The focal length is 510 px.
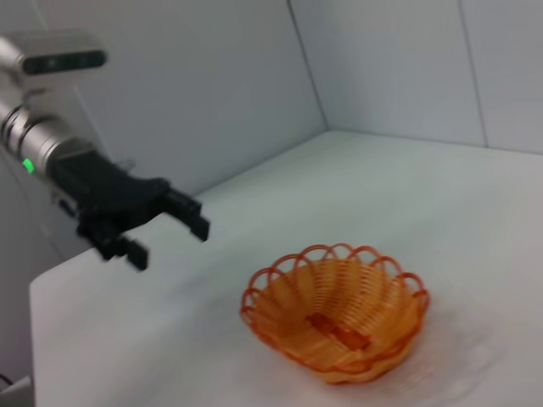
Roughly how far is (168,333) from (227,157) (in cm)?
49.5

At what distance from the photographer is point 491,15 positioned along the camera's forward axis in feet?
1.87

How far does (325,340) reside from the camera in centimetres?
43.1

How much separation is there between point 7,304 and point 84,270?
0.45 metres

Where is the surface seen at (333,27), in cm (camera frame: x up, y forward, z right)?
(29.4, 85.5, 9.2)

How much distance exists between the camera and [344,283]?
1.563 ft

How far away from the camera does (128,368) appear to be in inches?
19.97

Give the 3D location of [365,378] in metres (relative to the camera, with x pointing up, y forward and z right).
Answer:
(-0.124, 0.367, 0.062)

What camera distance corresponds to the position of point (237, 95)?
0.96m

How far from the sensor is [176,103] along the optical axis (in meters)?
0.91

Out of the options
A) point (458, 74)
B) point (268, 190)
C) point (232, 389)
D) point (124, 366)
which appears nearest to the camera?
point (232, 389)

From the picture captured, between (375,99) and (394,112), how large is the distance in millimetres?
48

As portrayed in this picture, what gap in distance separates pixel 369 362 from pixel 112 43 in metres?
0.70

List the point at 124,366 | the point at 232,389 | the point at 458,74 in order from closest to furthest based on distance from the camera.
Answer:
the point at 232,389, the point at 124,366, the point at 458,74

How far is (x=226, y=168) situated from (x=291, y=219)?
322mm

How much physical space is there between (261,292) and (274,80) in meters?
0.60

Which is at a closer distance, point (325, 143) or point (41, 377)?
point (41, 377)

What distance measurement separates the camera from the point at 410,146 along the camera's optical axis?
78.7 cm

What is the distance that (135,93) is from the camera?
2.879 feet

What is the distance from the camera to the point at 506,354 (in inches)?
14.04

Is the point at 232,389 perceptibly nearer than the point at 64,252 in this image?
Yes

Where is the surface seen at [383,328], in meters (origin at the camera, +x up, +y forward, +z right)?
(-0.099, 0.411, 0.085)

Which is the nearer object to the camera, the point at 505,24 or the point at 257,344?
the point at 257,344
